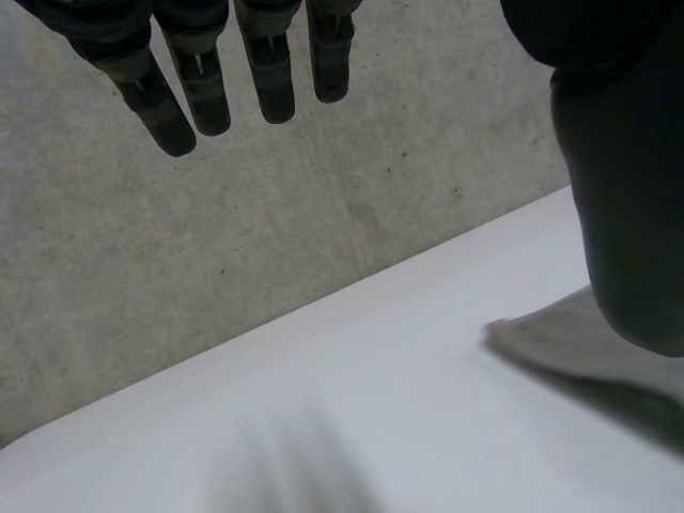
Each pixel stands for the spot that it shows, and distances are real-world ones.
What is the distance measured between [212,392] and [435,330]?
25.5 centimetres

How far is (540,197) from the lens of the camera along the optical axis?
0.81 m

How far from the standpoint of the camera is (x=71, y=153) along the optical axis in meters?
0.54

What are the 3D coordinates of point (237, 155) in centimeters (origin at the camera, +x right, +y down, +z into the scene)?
(-15.4, -15.3, 61.4)

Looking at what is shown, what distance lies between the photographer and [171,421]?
16.98 inches

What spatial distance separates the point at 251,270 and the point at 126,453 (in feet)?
0.99

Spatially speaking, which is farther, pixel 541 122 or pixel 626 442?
pixel 541 122

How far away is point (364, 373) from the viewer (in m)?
0.39

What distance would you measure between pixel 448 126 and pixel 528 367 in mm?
524

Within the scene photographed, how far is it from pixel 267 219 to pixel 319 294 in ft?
0.47

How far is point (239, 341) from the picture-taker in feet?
1.99

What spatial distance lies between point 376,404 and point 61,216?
482 millimetres

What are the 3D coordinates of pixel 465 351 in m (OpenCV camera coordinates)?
(0.106, 0.079, 0.364)

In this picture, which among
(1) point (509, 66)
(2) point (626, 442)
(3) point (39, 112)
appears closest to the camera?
(2) point (626, 442)

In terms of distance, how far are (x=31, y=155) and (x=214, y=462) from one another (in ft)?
1.50

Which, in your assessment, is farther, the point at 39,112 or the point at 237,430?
the point at 39,112

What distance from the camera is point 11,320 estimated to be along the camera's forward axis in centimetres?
53.7

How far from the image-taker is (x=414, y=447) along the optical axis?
0.27m

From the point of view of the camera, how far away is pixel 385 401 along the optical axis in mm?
332

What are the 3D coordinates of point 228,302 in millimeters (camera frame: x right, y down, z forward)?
(-172, 64, 629)

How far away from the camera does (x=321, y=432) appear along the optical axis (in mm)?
322

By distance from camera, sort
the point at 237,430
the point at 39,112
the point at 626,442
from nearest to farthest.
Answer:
1. the point at 626,442
2. the point at 237,430
3. the point at 39,112

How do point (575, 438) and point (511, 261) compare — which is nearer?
point (575, 438)
